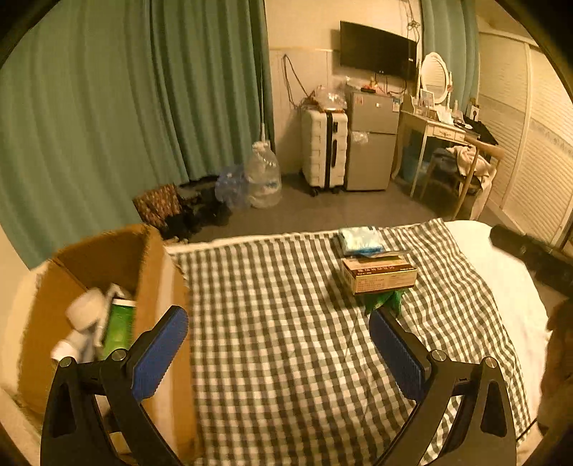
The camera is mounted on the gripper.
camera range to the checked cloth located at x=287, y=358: 0.25 m.
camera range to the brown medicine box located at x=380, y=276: 0.26 m.
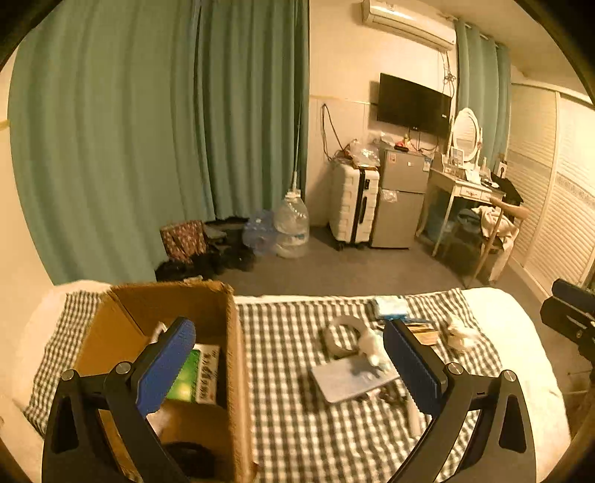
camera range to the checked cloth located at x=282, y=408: 0.28 m.
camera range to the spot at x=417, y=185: 1.39 m.
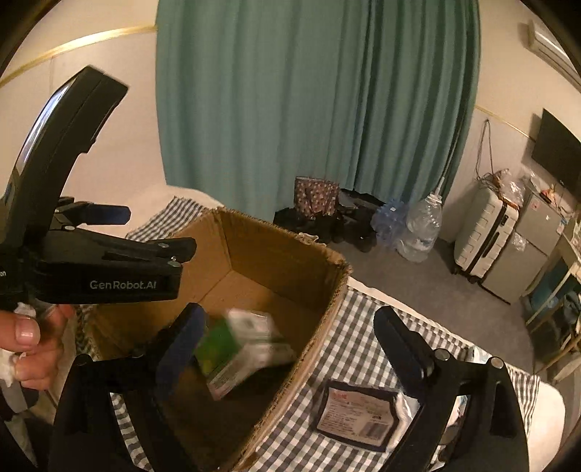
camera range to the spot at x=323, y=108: 1.21 m.
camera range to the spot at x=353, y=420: 0.21 m.
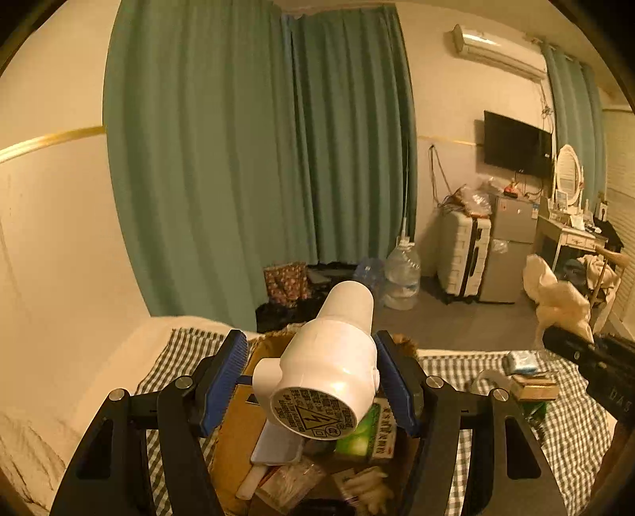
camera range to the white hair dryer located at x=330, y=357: 0.08 m.
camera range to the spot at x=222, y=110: 0.83 m.
